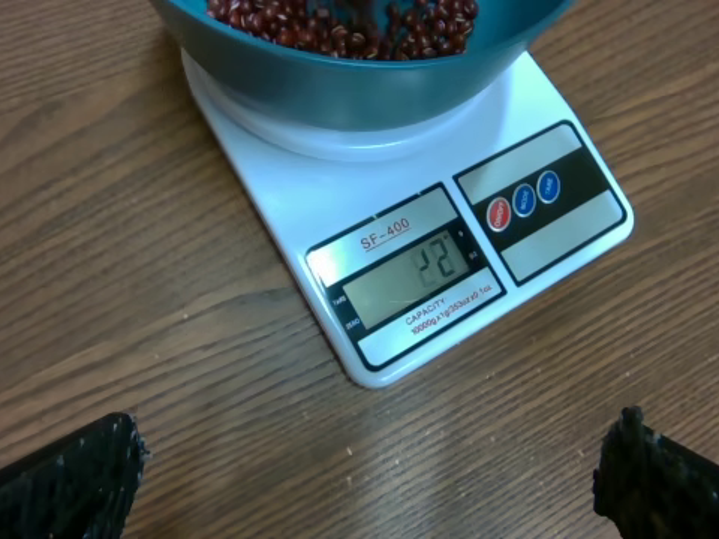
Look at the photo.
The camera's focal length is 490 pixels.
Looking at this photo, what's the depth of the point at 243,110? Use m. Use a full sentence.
The camera is separated from the point at 243,110 by 0.194 meters.
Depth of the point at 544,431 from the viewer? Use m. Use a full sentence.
The estimated depth of the point at 544,431 from the camera is 0.202 meters.
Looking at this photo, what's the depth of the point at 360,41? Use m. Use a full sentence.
The estimated depth of the point at 360,41 from the camera is 0.203 meters.
